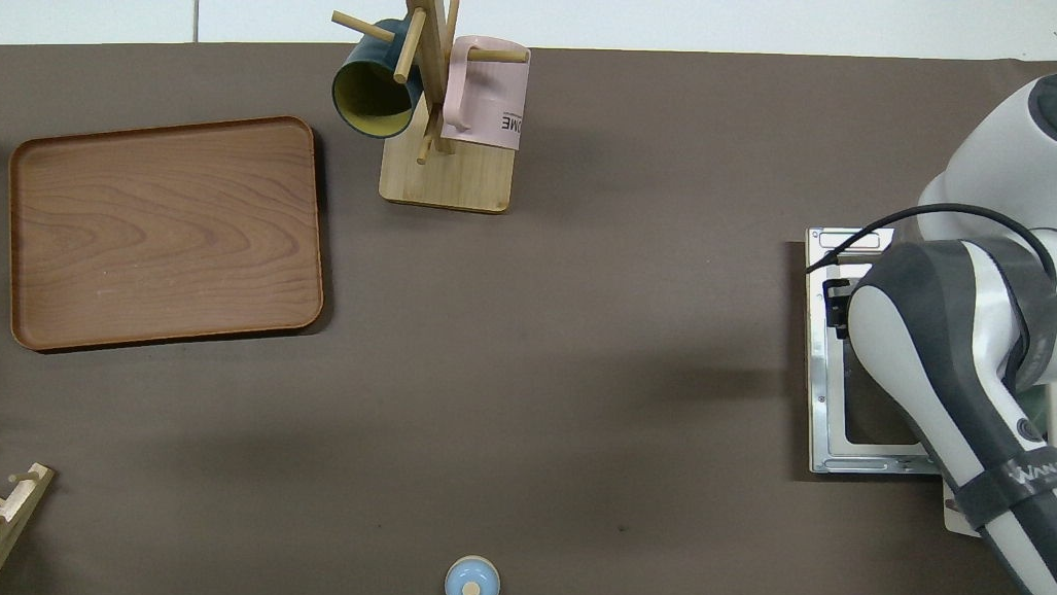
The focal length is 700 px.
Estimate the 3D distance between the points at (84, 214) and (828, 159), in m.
0.93
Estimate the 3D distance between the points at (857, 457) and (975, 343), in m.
0.45
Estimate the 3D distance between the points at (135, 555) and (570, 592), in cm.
51.2
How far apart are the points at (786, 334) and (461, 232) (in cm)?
41.7
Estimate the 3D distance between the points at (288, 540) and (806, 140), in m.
0.81
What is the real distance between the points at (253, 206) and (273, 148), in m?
0.08
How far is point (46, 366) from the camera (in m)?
0.84
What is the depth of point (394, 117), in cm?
73.0
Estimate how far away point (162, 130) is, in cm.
87.5
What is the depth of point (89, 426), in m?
0.84
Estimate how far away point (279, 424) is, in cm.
84.6
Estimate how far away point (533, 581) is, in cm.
83.4
